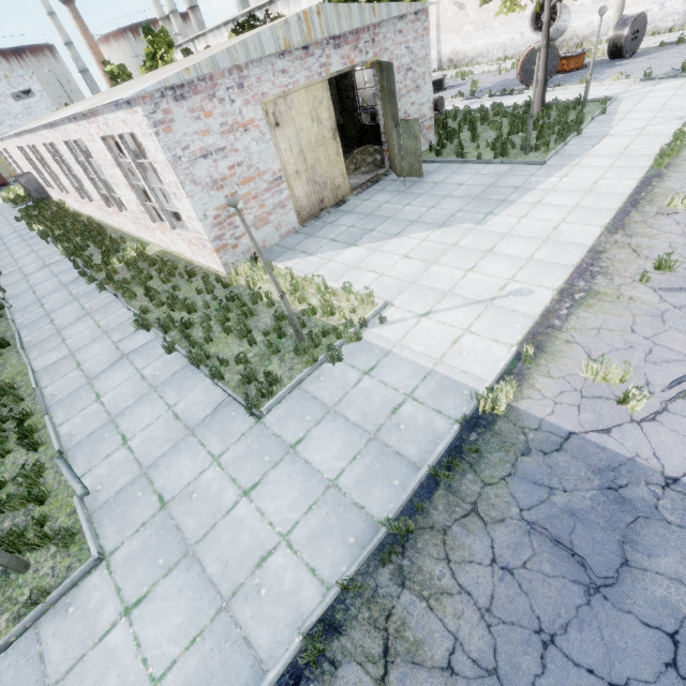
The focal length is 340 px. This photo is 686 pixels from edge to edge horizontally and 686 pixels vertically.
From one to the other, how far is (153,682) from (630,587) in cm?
544

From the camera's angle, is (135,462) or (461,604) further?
(135,462)

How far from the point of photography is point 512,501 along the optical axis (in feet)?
14.9

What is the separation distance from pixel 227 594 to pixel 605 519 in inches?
189

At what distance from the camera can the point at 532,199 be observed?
10.5 meters

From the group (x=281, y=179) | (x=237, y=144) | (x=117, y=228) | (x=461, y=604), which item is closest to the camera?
(x=461, y=604)

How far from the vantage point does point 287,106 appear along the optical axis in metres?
11.0

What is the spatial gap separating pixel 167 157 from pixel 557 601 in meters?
11.8

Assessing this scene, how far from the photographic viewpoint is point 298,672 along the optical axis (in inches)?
148

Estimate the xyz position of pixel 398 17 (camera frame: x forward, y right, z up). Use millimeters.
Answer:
(12883, 2073, 12219)

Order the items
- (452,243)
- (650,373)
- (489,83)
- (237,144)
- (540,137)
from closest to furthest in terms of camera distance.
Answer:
(650,373) < (452,243) < (237,144) < (540,137) < (489,83)

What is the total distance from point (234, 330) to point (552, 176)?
11323 millimetres

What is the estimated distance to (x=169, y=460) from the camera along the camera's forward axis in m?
6.30

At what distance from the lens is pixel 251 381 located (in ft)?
23.9

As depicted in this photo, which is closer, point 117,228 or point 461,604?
point 461,604

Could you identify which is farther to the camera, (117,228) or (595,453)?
(117,228)

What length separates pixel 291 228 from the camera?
12695 mm

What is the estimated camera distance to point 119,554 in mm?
5199

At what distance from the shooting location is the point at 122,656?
4.24m

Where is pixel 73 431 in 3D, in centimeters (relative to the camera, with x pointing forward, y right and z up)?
(747, -587, -193)

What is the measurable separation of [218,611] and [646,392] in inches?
252

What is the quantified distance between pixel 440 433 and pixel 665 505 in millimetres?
2734

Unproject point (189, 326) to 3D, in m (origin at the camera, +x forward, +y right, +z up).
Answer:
(9.45, -4.24, 0.46)
